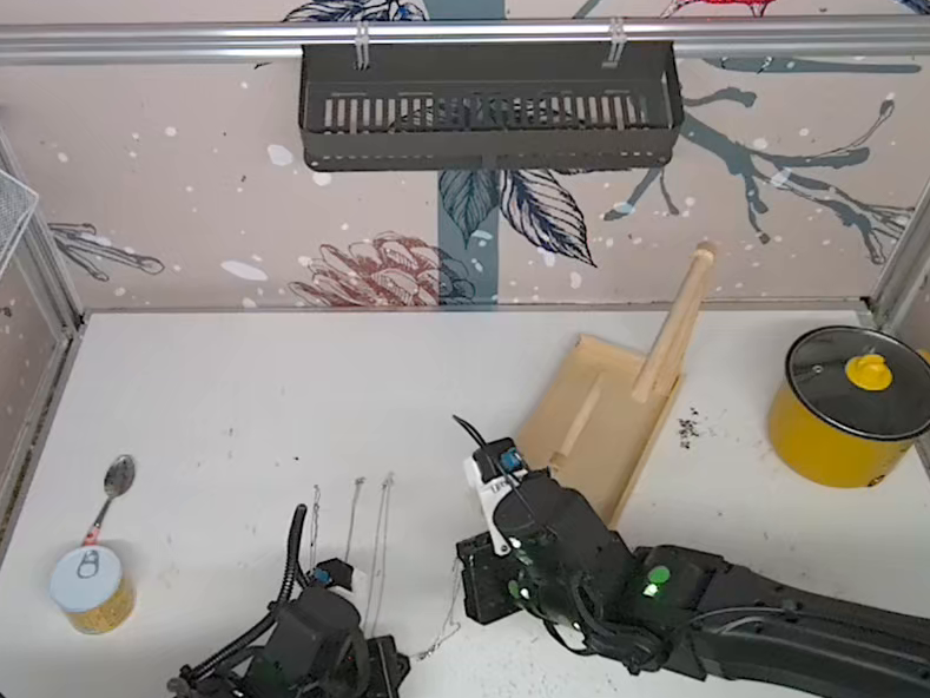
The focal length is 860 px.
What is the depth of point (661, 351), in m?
0.855
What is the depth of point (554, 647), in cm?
91.0
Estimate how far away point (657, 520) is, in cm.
102.8
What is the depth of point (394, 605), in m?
0.956
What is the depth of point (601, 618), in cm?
61.3
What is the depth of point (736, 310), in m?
1.256
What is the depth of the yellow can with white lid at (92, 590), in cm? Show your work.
Actual size ≈ 10.3 cm
Opposite edges: (68, 548), (116, 632)
Apparent size = √((116 - 68)² + (632 - 548)²) = 97 px
Depth = focal length · actual size / apparent size = 860 · 10.3 / 97 = 91.3 cm
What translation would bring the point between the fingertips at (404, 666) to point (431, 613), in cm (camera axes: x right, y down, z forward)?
2.8, -4.2, 4.9
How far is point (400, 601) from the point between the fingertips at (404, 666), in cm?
8.4
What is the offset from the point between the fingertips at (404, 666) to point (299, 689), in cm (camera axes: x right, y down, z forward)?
-7.8, -4.9, -20.2
